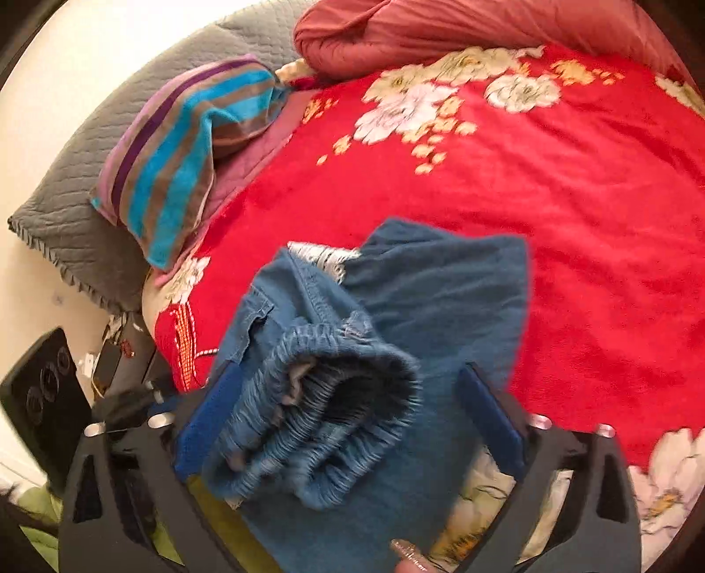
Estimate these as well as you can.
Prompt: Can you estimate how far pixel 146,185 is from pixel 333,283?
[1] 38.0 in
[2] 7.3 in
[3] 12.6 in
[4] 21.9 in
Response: [4]

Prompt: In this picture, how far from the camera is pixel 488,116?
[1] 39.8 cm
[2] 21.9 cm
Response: [2]

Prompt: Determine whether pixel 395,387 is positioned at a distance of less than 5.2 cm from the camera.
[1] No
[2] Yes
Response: [1]

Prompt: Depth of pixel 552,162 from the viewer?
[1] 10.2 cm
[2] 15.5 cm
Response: [2]

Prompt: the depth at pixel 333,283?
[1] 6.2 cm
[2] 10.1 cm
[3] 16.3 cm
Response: [3]

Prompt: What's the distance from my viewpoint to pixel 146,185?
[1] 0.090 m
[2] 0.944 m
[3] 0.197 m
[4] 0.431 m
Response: [4]

